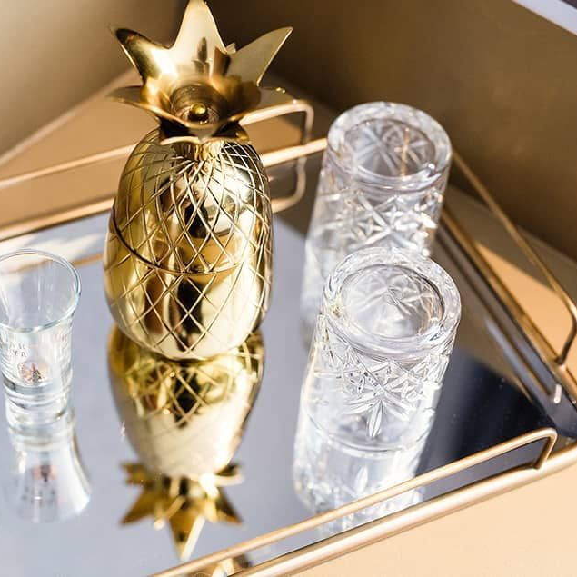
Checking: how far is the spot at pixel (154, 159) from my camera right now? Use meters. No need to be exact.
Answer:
Approximately 0.89 m.
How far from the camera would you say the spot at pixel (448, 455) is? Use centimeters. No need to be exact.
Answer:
Approximately 96 cm.
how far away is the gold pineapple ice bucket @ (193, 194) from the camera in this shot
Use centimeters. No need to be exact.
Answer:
Approximately 87 cm.
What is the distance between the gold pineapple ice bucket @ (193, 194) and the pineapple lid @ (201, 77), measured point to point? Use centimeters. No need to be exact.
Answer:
Approximately 6 cm.
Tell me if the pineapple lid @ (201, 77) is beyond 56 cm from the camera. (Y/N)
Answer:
Y.
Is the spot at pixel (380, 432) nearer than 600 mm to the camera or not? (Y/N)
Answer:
N.
